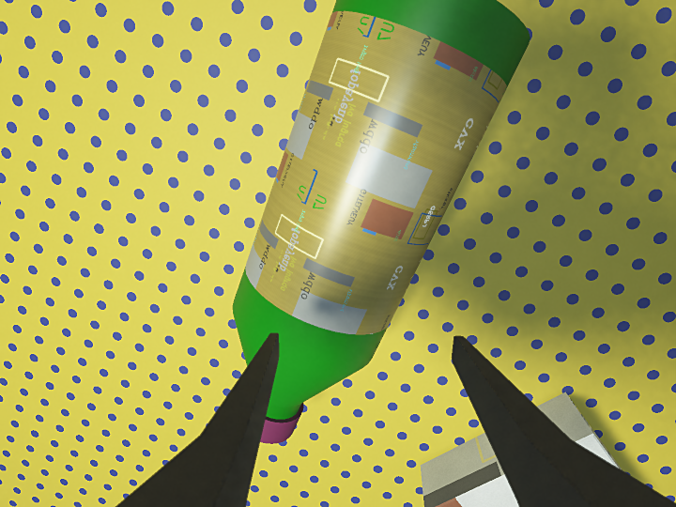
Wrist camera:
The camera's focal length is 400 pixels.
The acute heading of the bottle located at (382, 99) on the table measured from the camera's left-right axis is 68 deg.
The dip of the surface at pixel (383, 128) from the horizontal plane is 2 deg.
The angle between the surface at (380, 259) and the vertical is 63 deg.
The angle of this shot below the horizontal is 72 deg.
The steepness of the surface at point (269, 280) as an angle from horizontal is 33 deg.
